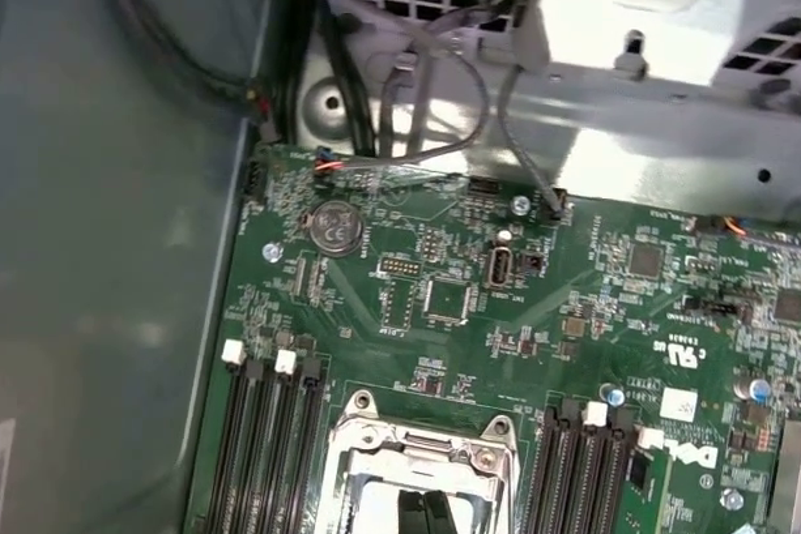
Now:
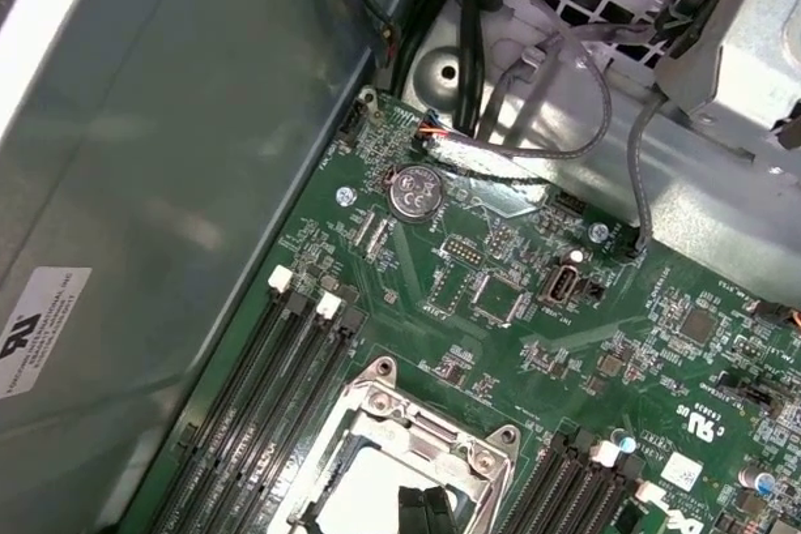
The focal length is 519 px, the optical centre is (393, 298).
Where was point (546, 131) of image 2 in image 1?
[443, 125]
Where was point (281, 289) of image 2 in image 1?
[237, 360]
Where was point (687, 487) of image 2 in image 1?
[690, 418]
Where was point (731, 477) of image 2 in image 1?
[728, 393]
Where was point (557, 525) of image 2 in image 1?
[577, 496]
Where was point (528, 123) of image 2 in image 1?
[423, 123]
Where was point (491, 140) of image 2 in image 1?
[394, 151]
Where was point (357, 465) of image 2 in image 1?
[366, 502]
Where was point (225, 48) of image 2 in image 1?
[75, 172]
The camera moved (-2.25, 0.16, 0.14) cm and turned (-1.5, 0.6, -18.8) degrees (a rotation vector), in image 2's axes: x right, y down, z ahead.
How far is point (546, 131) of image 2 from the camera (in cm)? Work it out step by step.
Same point in image 1: (443, 125)
Lens distortion: small
With the camera's turn undone = (443, 125) rotated by (1.5, -0.6, 18.8) degrees = (494, 135)
Disparity in x = 494 - 546 = -52 px
Pixels from centre = 494 - 393 = 101 px
Depth = (focal length · move right - pixels from centre · move ahead) / disparity = (519 · (-2.25) - 101 · 0.14) / (-52) = (-1167.75 - 14.14) / (-52) = -1181.89 / (-52) = 22.7 cm
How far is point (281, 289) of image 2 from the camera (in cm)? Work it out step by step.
Same point in image 1: (237, 360)
Lens distortion: small
With the camera's turn undone = (237, 360) rotated by (1.5, -0.6, 18.8) degrees = (222, 292)
Disparity in x = 222 - 281 = -59 px
Pixels from centre = 222 - 393 = -171 px
Depth = (focal length · move right - pixels from centre · move ahead) / disparity = (519 · (-2.25) - (-171) · 0.14) / (-59) = (-1167.75 - (-23.94)) / (-59) = -1143.81 / (-59) = 19.4 cm
